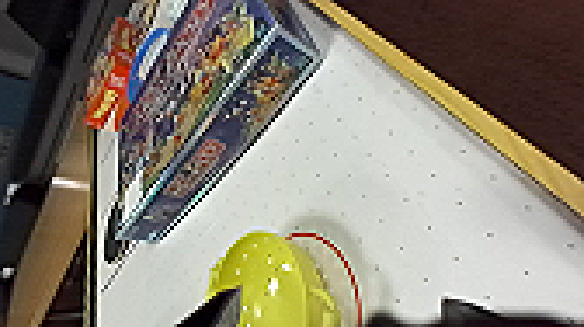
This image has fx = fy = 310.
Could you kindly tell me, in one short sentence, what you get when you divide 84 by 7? 84 divided by 7 is 12.
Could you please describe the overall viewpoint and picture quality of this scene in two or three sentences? The scene is viewed from above at a strong tilt, so straight edges run diagonally across the picture. The image is blurry and low in detail, which makes any printed text hard to read.
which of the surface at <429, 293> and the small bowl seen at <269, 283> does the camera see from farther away the small bowl seen at <269, 283>
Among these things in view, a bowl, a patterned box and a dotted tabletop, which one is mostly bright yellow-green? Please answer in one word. Bowl
